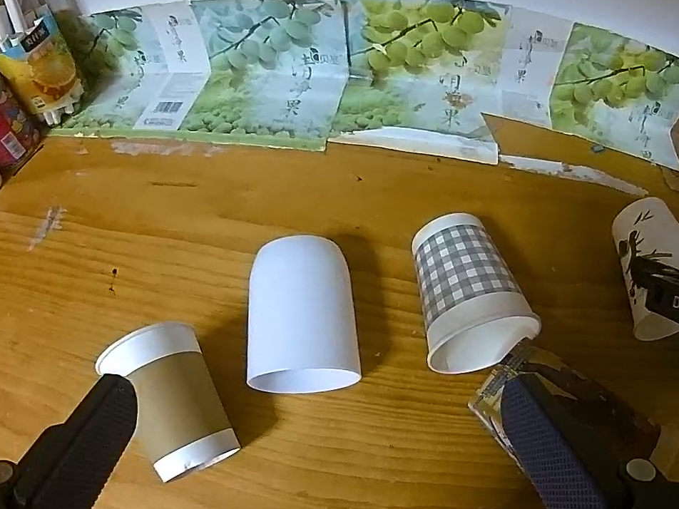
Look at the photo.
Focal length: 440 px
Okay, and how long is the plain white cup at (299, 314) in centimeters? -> Probably 10.1cm.
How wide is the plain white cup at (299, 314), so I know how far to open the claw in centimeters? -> 6.2cm or so.
